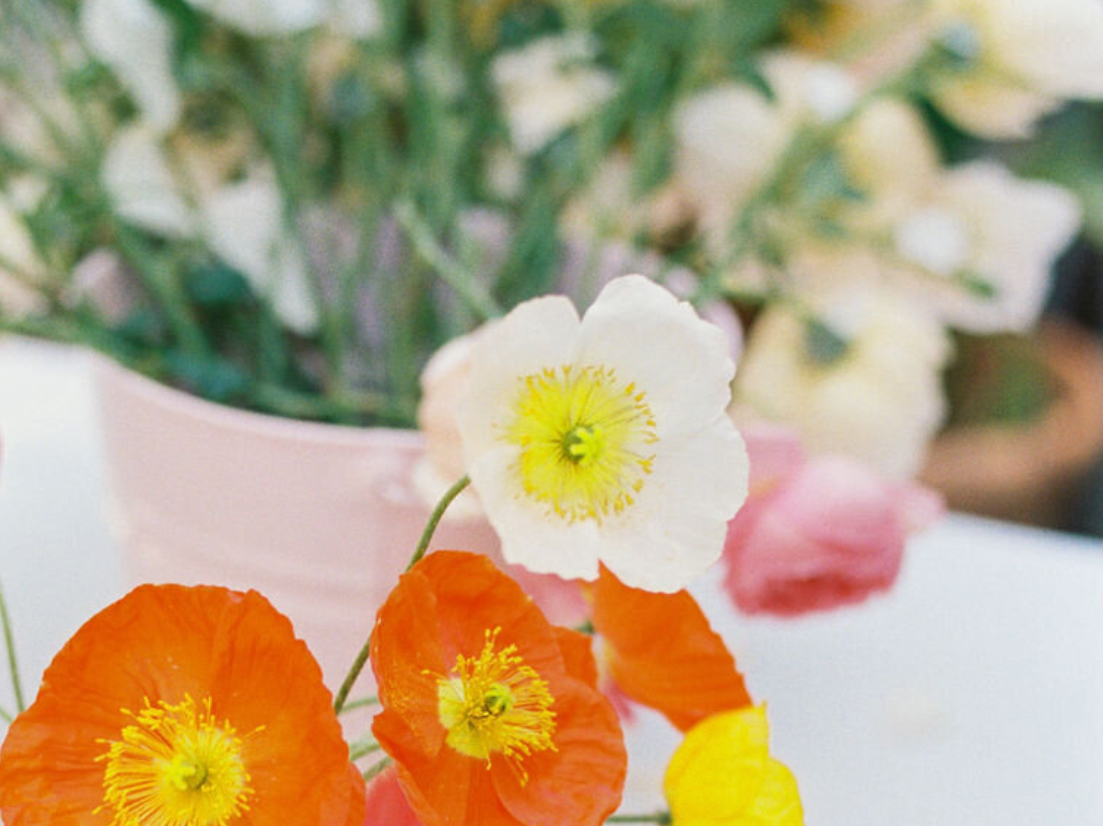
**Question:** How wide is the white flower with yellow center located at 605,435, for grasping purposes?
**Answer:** approx. 0.074m

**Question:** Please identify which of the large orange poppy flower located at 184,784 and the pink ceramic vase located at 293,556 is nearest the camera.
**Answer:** the large orange poppy flower

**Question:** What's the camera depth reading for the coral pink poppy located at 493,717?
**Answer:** approx. 0.748m

